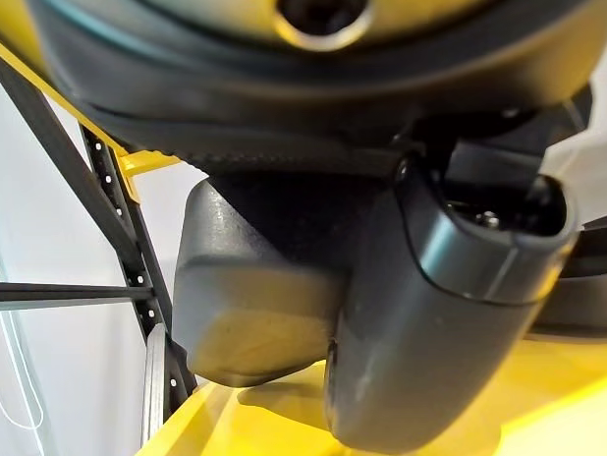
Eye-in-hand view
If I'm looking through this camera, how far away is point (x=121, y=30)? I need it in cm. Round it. 5 centimetres
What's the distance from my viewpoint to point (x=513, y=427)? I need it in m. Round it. 0.09 metres
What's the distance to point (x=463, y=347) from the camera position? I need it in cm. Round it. 6 centimetres
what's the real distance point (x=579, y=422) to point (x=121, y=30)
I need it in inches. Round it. 6 inches
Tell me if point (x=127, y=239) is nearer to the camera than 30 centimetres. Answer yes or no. No
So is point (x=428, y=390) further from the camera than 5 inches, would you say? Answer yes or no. No
